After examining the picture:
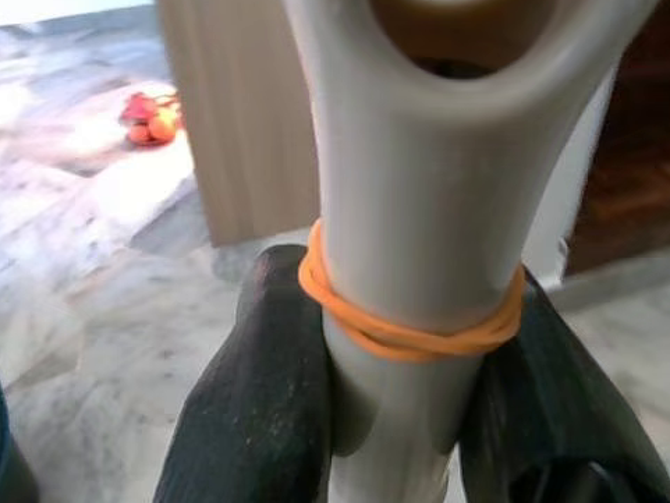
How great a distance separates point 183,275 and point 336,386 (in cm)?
120.5

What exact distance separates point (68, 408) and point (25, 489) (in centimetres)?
17.2

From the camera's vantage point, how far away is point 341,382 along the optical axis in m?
0.07

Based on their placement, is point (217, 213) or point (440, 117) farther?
point (217, 213)

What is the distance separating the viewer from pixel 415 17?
71 mm

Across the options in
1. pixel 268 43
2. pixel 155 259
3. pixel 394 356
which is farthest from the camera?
pixel 155 259

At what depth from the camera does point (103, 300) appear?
118.7 centimetres

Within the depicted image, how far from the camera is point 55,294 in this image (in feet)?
3.97

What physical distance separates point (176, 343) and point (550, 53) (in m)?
1.08

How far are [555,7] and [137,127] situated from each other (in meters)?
1.77

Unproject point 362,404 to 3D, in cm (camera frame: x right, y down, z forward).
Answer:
(0.3, 1.9, 7.0)

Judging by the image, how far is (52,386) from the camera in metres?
1.02

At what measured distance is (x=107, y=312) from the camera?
3.791ft

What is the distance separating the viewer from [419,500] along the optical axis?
99 millimetres

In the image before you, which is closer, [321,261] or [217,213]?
[321,261]

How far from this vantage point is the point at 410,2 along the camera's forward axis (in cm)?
7.2

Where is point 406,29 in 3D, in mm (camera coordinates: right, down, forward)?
(9, -28, 71)
